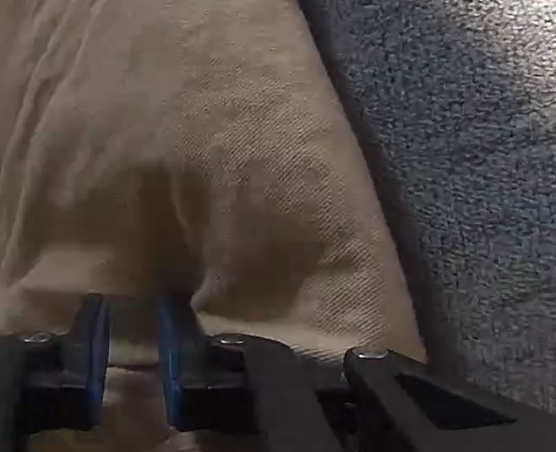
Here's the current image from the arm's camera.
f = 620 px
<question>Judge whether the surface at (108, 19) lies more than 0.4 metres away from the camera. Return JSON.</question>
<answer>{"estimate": false}</answer>
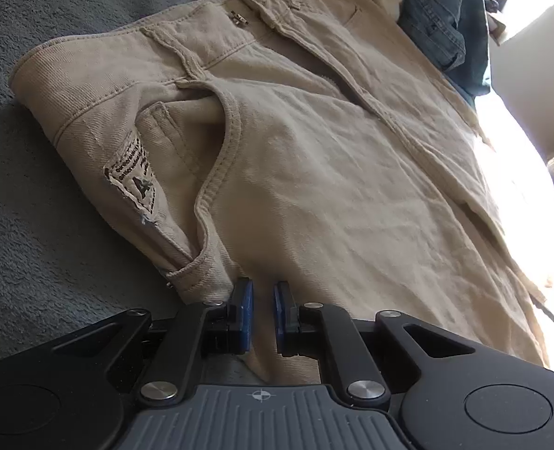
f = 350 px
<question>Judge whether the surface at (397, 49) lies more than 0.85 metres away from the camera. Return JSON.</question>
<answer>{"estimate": false}</answer>
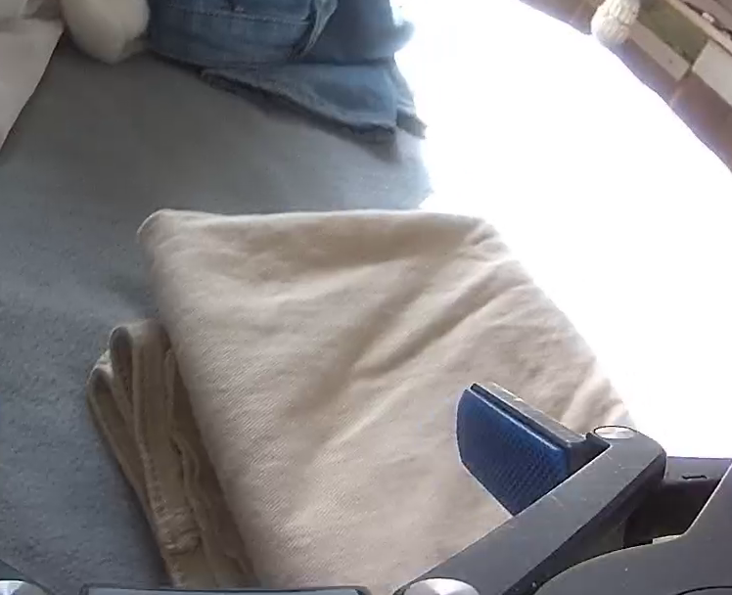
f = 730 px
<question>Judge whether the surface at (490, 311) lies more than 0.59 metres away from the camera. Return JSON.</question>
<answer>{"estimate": false}</answer>
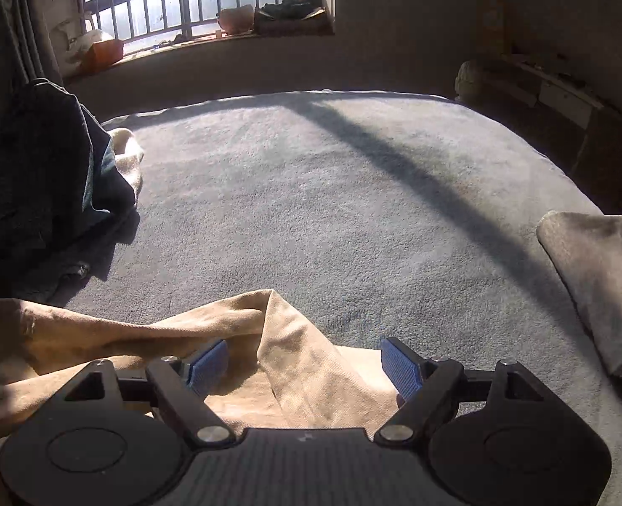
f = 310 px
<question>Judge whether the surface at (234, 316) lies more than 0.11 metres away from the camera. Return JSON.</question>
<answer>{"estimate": true}</answer>
